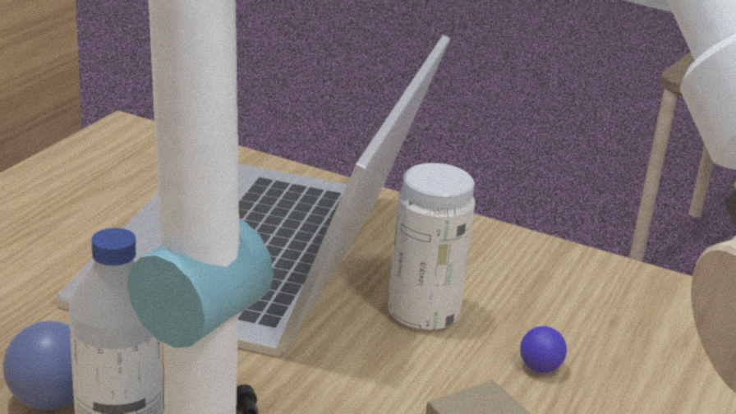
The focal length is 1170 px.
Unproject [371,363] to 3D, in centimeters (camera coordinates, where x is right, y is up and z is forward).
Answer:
(0.3, -13.3, 99.4)

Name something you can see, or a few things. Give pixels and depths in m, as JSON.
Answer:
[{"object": "bottle", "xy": [112, 336], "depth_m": 0.806}, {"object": "ball", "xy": [543, 349], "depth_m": 0.976}, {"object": "jar", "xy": [431, 246], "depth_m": 0.996}]

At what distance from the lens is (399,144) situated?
3.874ft

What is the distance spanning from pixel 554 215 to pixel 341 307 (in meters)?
1.698

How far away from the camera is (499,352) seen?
1.022 m

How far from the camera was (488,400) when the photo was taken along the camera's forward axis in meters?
0.926

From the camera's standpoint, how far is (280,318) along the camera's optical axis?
1021 mm

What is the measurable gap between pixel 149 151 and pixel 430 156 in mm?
1662

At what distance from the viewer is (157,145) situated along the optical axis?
27.92 inches

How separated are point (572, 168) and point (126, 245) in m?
2.239

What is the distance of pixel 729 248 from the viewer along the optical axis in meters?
0.490

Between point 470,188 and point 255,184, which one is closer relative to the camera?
point 470,188

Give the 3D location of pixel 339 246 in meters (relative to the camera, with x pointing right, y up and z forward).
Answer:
(-0.025, -0.035, 1.028)

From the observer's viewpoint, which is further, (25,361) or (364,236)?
(364,236)

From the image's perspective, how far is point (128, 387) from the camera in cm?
82.9

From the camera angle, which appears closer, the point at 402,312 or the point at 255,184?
the point at 402,312

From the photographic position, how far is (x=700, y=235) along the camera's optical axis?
105.05 inches

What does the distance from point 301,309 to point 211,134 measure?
30.1 centimetres
